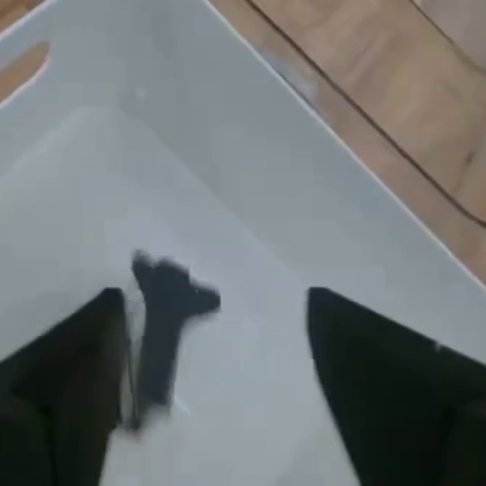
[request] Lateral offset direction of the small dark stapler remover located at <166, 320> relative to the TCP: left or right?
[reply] Going by the photo, left.
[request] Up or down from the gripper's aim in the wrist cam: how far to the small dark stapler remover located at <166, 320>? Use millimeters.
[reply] I'd say 50 mm down.
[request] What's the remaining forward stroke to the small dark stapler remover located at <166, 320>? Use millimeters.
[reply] 80 mm.
